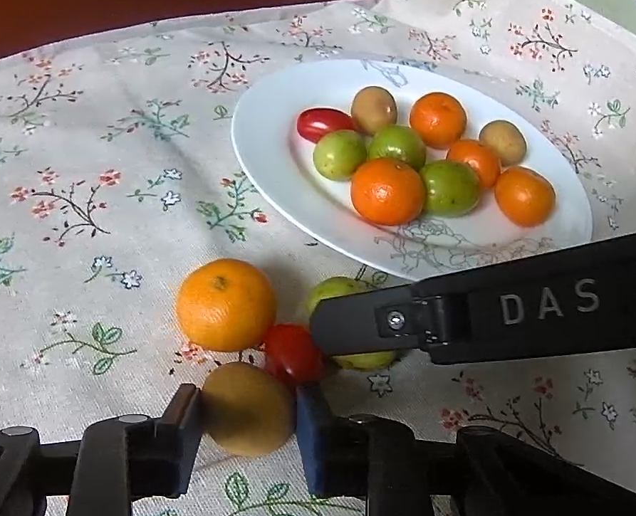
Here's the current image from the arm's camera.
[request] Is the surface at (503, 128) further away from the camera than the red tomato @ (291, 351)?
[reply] yes
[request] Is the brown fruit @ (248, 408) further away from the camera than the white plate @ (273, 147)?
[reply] no
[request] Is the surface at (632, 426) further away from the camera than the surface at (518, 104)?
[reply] no
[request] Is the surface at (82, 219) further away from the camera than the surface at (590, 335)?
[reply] yes
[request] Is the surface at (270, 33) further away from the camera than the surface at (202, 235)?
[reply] yes
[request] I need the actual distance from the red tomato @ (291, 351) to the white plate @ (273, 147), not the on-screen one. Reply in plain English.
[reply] ~4.9 inches
